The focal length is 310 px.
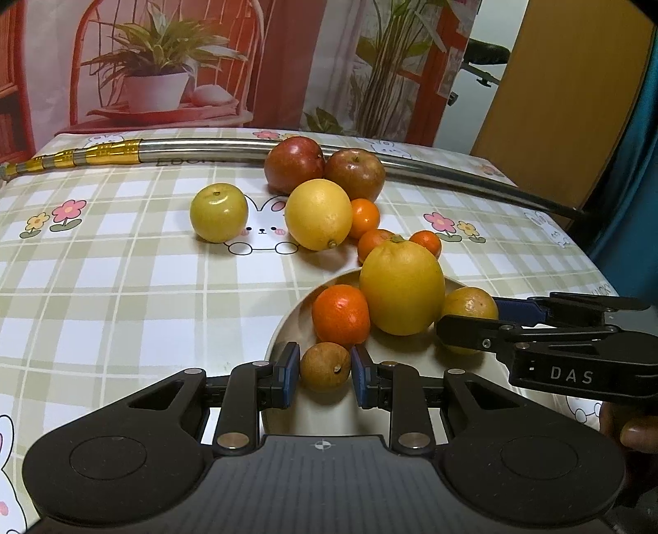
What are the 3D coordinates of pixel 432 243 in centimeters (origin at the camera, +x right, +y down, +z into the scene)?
(9.1, -2.6, 24.1)

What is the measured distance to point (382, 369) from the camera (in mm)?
109

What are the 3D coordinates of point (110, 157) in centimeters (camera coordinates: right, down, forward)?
(-25.4, -13.9, 27.6)

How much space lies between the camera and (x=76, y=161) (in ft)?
0.865

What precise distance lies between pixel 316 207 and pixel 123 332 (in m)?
0.159

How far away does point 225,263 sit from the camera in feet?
0.716

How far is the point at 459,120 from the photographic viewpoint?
0.944m

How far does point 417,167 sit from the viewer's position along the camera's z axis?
0.377 m

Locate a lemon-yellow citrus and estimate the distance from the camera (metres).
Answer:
(319, 214), 0.218 metres

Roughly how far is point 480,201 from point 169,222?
41.6 cm

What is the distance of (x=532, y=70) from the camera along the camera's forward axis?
43.2 centimetres

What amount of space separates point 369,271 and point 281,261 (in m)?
0.082

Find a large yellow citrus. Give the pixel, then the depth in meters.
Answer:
(401, 288), 0.164 meters

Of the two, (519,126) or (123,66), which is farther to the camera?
(519,126)

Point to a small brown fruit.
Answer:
[325,367]

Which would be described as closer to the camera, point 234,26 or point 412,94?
point 234,26

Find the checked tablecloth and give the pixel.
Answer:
[123, 288]

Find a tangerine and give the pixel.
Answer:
(340, 314)

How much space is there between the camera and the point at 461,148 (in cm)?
103.6

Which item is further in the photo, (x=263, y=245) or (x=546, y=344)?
(x=263, y=245)

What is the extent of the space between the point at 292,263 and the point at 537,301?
185 millimetres

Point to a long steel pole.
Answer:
(198, 150)

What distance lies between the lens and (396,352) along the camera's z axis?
18.7 centimetres
